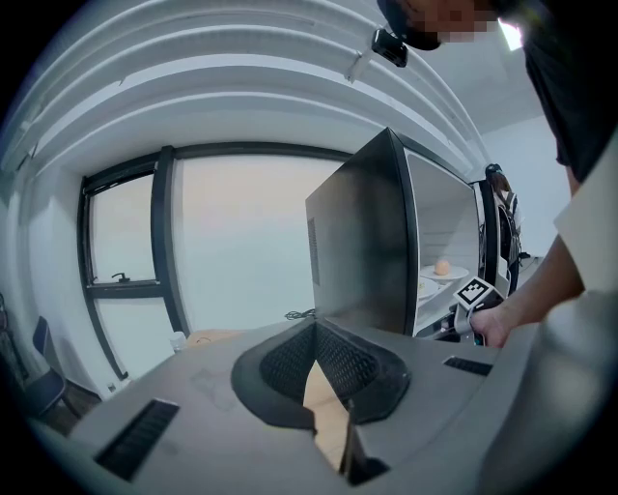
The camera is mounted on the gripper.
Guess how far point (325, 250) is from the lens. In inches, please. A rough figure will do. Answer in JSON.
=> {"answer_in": 14}
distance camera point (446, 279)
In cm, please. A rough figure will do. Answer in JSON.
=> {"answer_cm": 28}
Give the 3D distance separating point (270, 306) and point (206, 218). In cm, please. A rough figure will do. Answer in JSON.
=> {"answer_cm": 69}
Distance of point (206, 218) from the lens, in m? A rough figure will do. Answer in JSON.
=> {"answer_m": 0.77}
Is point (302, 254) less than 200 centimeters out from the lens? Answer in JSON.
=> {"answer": true}
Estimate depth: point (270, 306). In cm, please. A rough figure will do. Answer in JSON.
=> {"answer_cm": 89}
